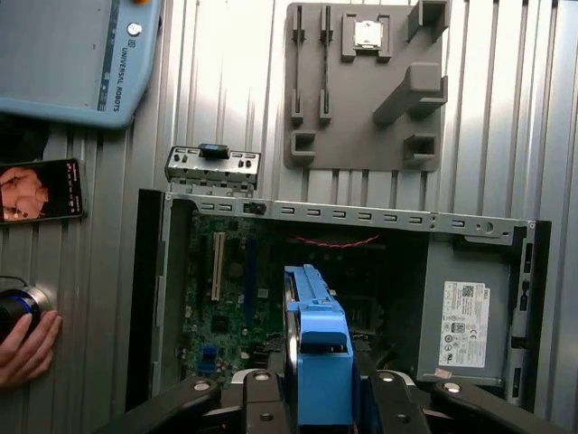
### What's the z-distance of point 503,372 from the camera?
0.323 m

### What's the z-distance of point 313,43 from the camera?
0.468 m

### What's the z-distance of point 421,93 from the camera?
0.338 m

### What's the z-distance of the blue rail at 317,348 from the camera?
0.134 m

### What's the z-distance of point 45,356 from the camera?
0.465 m

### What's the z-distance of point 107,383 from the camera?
0.482 m

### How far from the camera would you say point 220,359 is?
0.463 m

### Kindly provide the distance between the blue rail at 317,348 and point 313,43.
0.437 m

